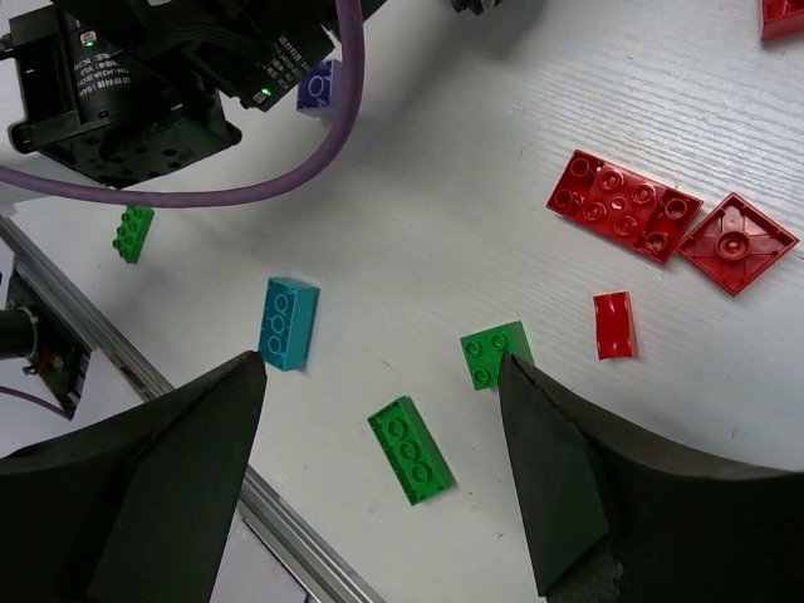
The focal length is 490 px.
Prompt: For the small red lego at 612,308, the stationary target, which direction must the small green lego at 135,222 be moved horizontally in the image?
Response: Right.

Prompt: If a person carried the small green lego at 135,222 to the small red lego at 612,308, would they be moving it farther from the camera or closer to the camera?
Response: Closer.

